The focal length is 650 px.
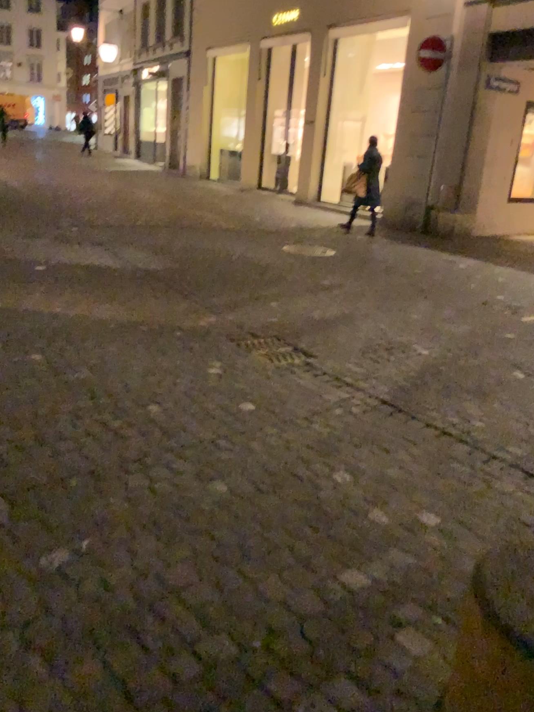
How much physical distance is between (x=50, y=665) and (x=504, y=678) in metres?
1.06

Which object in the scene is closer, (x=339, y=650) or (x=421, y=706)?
(x=421, y=706)

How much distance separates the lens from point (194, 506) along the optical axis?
93.6 inches

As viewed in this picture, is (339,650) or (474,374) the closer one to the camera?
(339,650)

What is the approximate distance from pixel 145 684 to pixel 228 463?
1217 millimetres

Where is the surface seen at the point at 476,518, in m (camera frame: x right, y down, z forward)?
(0.80, 0.62, 2.47)

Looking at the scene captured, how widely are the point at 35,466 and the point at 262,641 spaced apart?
49.7 inches

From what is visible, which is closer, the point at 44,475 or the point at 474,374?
the point at 44,475

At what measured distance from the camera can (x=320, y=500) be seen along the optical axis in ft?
8.22

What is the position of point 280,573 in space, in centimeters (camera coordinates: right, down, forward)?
(4, 68, 203)

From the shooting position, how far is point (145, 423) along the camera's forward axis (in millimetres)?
3049

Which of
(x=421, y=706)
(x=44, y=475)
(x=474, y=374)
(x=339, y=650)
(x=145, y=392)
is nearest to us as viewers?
(x=421, y=706)

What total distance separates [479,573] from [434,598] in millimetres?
613

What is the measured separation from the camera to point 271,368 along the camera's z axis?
401 cm

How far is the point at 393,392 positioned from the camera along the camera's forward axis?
3761mm

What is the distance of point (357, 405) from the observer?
3.54 meters

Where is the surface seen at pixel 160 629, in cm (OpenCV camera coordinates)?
(-29, 74, 176)

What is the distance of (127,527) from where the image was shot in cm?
221

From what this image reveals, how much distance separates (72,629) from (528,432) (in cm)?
245

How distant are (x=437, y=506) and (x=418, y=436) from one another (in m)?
0.70

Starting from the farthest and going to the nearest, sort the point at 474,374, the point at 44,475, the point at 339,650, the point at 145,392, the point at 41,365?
the point at 474,374, the point at 41,365, the point at 145,392, the point at 44,475, the point at 339,650

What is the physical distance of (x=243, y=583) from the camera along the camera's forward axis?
197 centimetres

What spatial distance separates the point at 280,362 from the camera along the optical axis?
4.13 m
